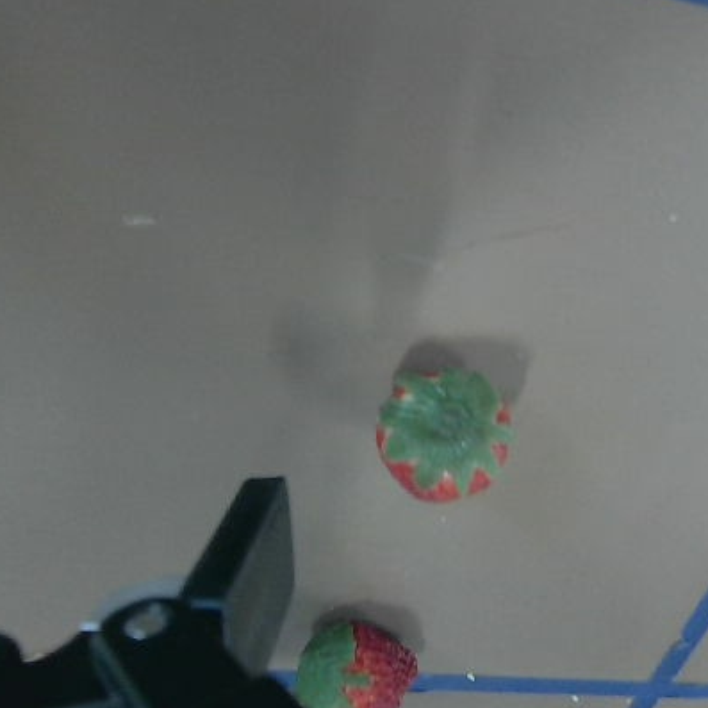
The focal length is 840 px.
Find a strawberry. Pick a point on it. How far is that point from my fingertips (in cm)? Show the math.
Where the fingertips would meet: at (536, 496), depth ≈ 15.9 cm
Strawberry: at (357, 675), depth ≈ 24.0 cm
Forward = object depth − fingertip depth = 24.0 − 15.9 = 8.1 cm
Right of the fingertips ≈ -4.5 cm
Down from the fingertips ≈ 7.1 cm
Total distance = √(forward² + right² + down²) = √(8.1² + (-4.5)² + 7.1²) = 11.7 cm
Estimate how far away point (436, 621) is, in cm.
26.5
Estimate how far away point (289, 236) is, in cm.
18.1
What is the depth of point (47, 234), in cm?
17.3
